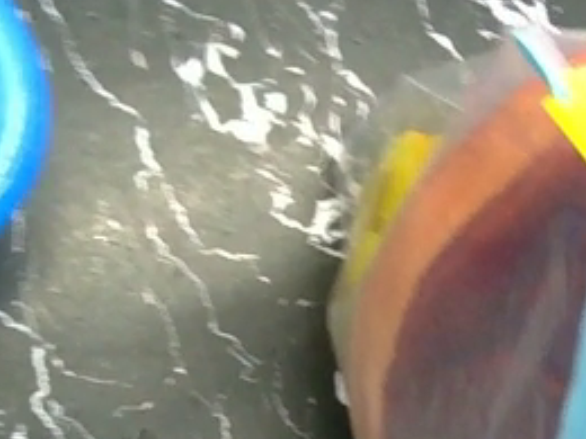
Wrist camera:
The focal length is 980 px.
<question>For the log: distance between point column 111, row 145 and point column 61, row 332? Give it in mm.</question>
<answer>72</answer>
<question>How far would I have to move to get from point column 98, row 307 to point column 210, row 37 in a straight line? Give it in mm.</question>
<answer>112</answer>
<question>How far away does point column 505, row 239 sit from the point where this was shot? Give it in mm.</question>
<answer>180</answer>
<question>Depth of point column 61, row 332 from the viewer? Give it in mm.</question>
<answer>366</answer>
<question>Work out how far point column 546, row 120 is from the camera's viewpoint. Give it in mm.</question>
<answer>165</answer>
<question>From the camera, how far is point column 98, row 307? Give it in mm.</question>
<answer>370</answer>
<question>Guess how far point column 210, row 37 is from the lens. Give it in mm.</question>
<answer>393</answer>
